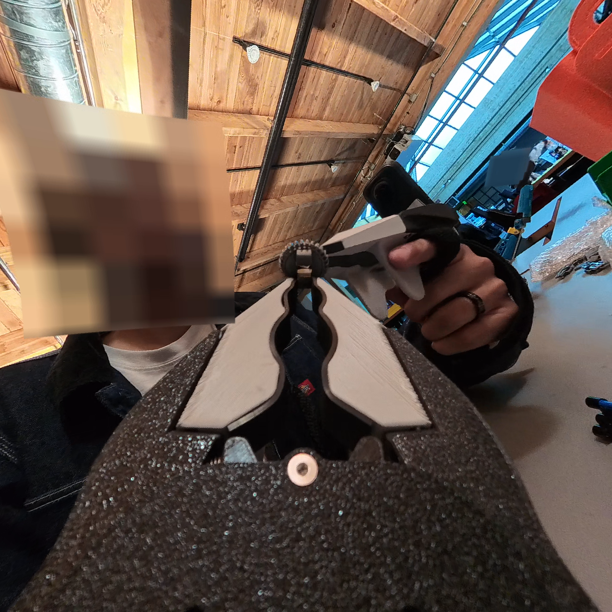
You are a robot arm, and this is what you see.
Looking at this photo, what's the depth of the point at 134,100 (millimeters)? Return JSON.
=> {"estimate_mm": 1657}
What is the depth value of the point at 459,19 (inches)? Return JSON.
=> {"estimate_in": 146}
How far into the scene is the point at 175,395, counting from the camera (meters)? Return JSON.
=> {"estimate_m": 0.07}
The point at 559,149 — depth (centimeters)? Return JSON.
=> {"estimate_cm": 313}
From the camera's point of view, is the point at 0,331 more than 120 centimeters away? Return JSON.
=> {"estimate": true}
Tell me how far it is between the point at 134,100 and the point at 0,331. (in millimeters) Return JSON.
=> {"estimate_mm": 2796}
